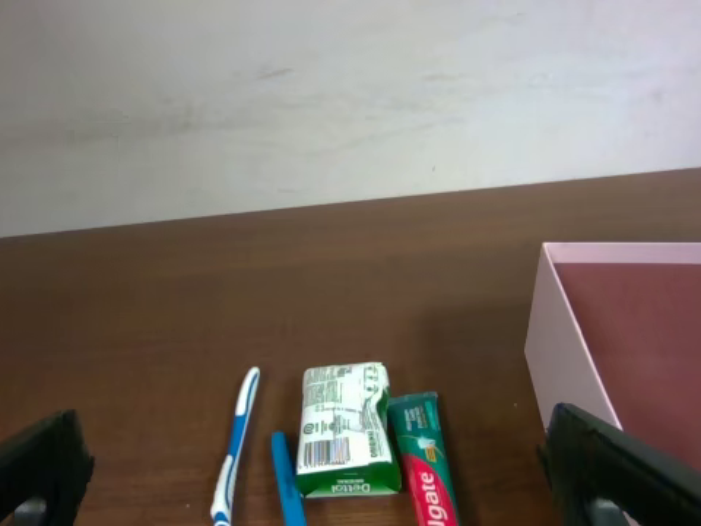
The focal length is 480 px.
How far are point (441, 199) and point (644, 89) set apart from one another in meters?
0.27

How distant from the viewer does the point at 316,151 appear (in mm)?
587

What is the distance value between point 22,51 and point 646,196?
73.2 cm

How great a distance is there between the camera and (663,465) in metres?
0.07

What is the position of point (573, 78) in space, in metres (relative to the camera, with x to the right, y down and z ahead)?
(0.259, -0.216, 0.569)

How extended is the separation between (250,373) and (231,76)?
35.7cm

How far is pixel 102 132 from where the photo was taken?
55.2 cm

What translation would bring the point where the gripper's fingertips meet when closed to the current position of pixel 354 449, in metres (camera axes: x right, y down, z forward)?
(0.009, 0.065, 0.158)

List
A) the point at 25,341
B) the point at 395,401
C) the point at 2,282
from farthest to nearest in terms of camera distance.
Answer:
the point at 2,282 → the point at 25,341 → the point at 395,401

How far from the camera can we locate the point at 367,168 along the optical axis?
604 millimetres

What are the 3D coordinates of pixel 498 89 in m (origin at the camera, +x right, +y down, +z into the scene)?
(0.173, -0.204, 0.569)

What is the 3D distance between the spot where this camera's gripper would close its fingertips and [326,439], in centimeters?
17.7

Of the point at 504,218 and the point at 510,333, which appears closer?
the point at 510,333

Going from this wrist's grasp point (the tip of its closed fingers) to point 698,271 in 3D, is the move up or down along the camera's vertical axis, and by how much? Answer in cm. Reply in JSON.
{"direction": "up", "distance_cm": 2.9}

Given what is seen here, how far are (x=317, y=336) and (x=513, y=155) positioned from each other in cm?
37.5

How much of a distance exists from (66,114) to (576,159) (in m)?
0.63

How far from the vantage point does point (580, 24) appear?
54.0 cm

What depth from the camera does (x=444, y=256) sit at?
0.49 metres

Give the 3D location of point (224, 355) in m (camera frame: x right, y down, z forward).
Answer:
(-0.102, 0.075, 0.377)

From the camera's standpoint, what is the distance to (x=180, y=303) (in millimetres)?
446

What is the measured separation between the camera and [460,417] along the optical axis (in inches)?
12.22

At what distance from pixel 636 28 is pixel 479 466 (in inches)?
20.70

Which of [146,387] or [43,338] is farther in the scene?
[43,338]

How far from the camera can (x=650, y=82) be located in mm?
579

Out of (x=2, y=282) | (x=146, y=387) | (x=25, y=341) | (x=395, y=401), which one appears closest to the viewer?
(x=395, y=401)

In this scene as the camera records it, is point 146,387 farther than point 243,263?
No

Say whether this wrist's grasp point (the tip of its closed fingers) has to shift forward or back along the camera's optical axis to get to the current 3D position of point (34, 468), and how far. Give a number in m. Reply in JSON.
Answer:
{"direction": "back", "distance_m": 0.021}
